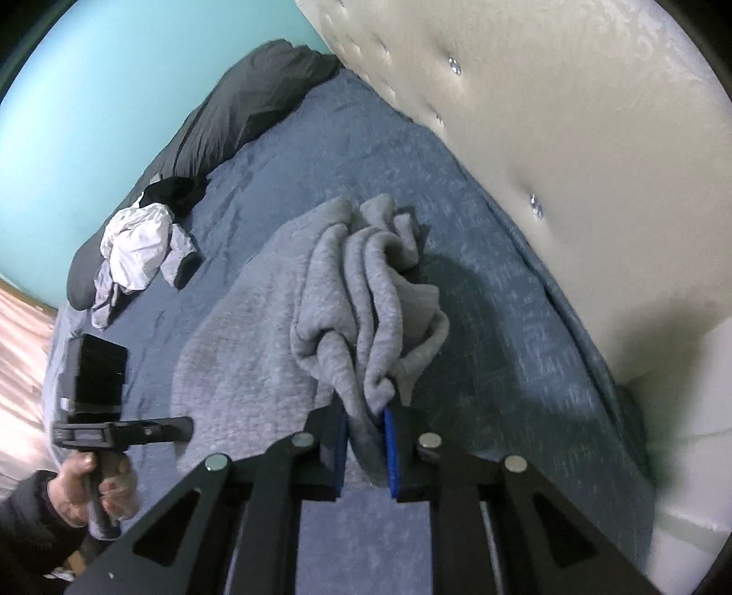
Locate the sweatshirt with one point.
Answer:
[256,329]

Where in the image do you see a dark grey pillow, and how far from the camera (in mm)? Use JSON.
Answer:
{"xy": [238, 110], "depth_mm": 589}

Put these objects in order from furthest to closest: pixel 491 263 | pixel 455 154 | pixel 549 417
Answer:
pixel 455 154, pixel 491 263, pixel 549 417

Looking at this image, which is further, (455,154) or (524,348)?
(455,154)

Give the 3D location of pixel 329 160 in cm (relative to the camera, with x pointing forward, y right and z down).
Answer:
(41.6, -6.0, -26.0)

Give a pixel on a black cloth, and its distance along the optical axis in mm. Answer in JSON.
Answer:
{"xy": [176, 189], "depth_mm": 671}

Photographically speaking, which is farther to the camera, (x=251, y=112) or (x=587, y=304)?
(x=251, y=112)

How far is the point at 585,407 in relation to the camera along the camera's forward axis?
0.428 ft

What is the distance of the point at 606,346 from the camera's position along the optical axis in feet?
0.447

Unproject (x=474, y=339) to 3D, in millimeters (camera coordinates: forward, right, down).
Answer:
(188, 77, 16)

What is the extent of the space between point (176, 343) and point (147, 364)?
0.148m

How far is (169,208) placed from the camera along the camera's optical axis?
646 millimetres

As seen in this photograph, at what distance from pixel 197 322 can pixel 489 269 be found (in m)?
0.453

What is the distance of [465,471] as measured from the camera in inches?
2.53

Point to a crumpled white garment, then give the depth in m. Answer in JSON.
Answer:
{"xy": [137, 247], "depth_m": 0.572}

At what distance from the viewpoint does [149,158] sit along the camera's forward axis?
782 millimetres

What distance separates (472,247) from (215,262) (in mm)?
466

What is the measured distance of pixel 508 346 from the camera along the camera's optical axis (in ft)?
0.570

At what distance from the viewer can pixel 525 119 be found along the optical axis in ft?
0.362

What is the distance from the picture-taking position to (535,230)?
0.603 ft

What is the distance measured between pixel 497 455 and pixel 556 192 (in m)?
0.165

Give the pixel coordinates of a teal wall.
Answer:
(92, 92)
